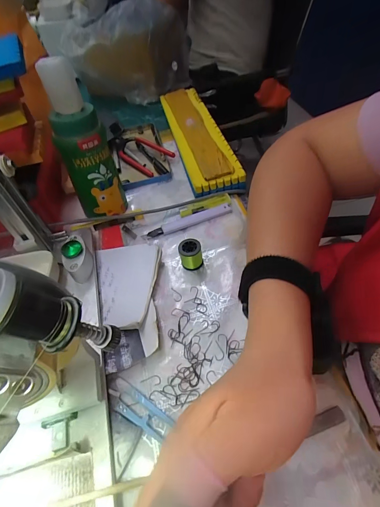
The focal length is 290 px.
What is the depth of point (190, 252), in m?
0.342
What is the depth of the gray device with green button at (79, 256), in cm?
34.5
